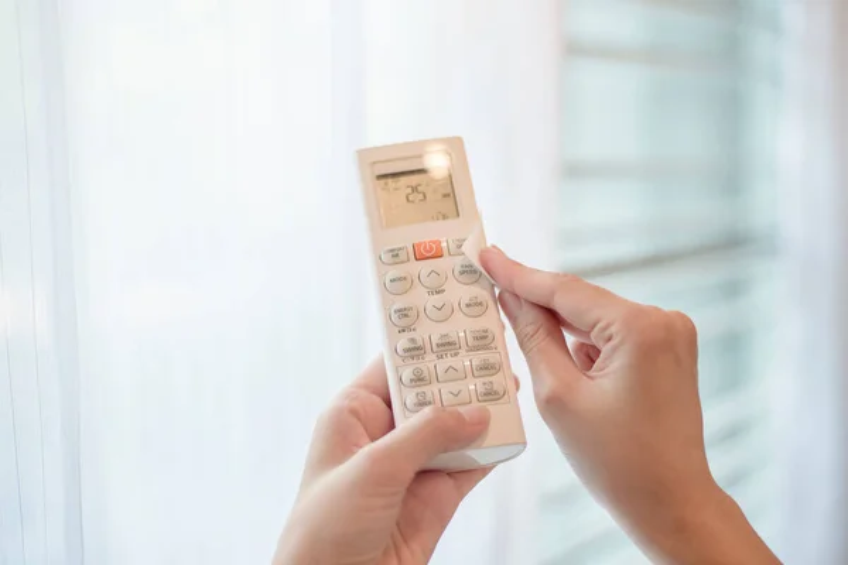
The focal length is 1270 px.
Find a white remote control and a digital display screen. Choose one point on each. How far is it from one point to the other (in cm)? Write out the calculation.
White remote control: pixel (438, 295), depth: about 57.9 cm
Digital display screen: pixel (416, 197), depth: about 59.1 cm
Difference across the image: about 4.7 cm
Depth difference = 59.1 - 57.9 = 1.2 cm
Distance = sqrt(difference across the image^2 + depth difference^2) = sqrt(4.7^2 + 1.2^2) = 4.9 cm
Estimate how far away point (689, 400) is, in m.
0.579
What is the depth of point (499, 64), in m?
0.734
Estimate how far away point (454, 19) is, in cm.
70.0
